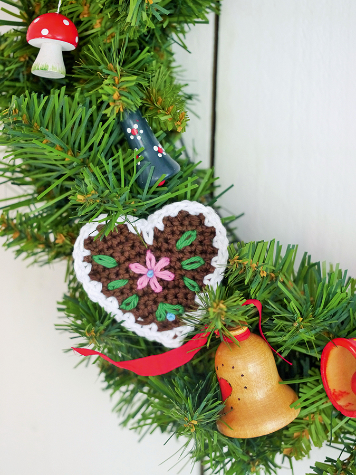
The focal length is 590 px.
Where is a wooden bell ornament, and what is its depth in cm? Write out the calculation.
Location: (251, 388)
Endpoints: (237, 328), (262, 434)
Span in the image = √((262 − 237)² + (434 − 328)²) = 109 px
Actual span ≈ 5.5 cm
Distance from the camera = focal length × actual span / span in the image = 590 × 5.5 / 109 = 29.8 cm
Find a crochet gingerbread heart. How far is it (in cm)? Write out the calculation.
Location: (153, 267)
Endpoints: (88, 294), (226, 237)
Span in the image = √((226 − 88)² + (294 − 237)²) = 149 px
Actual span ≈ 7.9 cm
Distance from the camera = focal length × actual span / span in the image = 590 × 7.9 / 149 = 31.3 cm
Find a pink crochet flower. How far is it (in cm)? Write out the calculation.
Location: (152, 272)
Endpoints: (132, 270), (173, 273)
Span in the image = √((173 − 132)² + (273 − 270)²) = 41 px
Actual span ≈ 2.2 cm
Distance from the camera = focal length × actual span / span in the image = 590 × 2.2 / 41 = 31.7 cm
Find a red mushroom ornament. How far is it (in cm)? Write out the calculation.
Location: (51, 43)
Endpoints: (48, 77), (55, 13)
Span in the image = √((55 − 48)² + (77 − 13)²) = 64 px
Actual span ≈ 3.2 cm
Distance from the camera = focal length × actual span / span in the image = 590 × 3.2 / 64 = 29.5 cm
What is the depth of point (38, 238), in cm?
34.3
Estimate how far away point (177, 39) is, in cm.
36.2
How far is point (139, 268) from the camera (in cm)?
31.0
